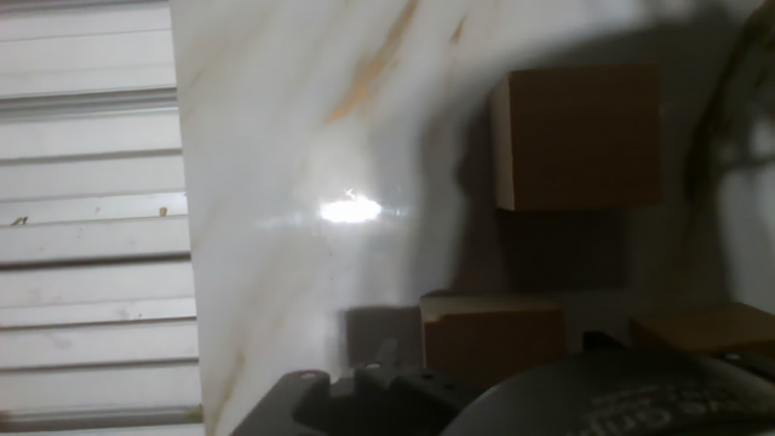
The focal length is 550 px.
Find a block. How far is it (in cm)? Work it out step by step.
Location: (577, 135)
Edge pixels: (573, 68), (580, 208)
Apparent span = √((580 - 573)² + (208 - 68)²) = 140 px
Physical span ≈ 4.8 cm
Depth = focal length · physical span / apparent span = 550 · 4.8 / 140 = 18.9 cm
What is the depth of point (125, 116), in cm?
23.6
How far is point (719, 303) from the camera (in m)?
0.24
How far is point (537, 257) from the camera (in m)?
0.24
